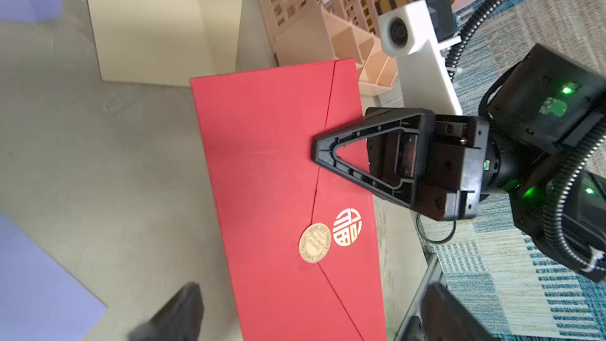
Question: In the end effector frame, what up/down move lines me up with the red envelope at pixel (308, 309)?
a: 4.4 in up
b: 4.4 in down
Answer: b

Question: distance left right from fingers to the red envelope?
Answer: 0.2 in left

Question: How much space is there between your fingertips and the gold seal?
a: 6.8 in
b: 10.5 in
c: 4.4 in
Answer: c

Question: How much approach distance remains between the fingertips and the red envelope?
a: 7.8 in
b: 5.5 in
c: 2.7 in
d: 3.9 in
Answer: c

